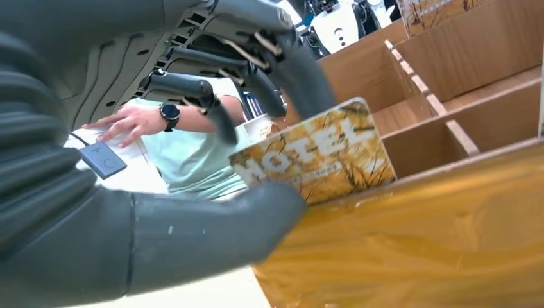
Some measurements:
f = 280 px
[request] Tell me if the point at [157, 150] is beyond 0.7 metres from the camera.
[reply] yep
